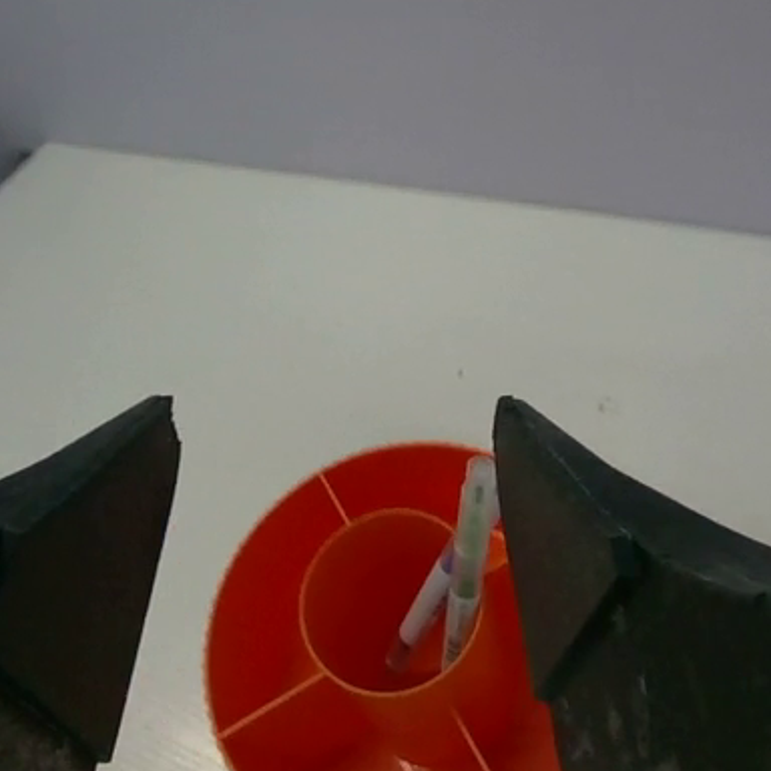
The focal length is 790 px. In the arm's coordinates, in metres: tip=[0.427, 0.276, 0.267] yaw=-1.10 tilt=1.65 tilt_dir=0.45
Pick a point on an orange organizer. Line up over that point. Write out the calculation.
Orange organizer: at (316, 723)
Going straight down, the gripper lands at: (458, 685)
Gap right in the picture ~ -0.058 m
Gap up in the picture ~ 0.004 m
Picture right, in the arm's axes = (cos(yaw), sin(yaw)) = (cos(-1.10), sin(-1.10)) = (0.454, -0.891)
Picture up, in the arm's axes = (-sin(yaw), cos(yaw)) = (0.891, 0.454)
Move = gap right * picture right + gap up * picture up = -0.058 * (0.454, -0.891) + 0.004 * (0.891, 0.454) = (-0.023, 0.053) m
New position = tip + move = (0.427, 0.276) + (-0.023, 0.053) = (0.404, 0.329) m
Distance to move = sqrt((-0.023)**2 + 0.053**2) = 0.058 m
Already lined up (within 0.02 m)? 0.058 >= 0.02, so no
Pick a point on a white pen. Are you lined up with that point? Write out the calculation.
White pen: at (428, 603)
Going straight down, the gripper lands at: (458, 685)
Gap right in the picture ~ -0.008 m
Gap up in the picture ~ 0.026 m
Picture right, in the arm's axes = (cos(yaw), sin(yaw)) = (cos(-1.10), sin(-1.10)) = (0.454, -0.891)
Picture up, in the arm's axes = (-sin(yaw), cos(yaw)) = (0.891, 0.454)
Move = gap right * picture right + gap up * picture up = -0.008 * (0.454, -0.891) + 0.026 * (0.891, 0.454) = (0.020, 0.019) m
New position = tip + move = (0.427, 0.276) + (0.020, 0.019) = (0.447, 0.295) m
Distance to move = sqrt(0.020**2 + 0.019**2) = 0.028 m
Lined up (within 0.02 m)? 0.028 >= 0.02, so no
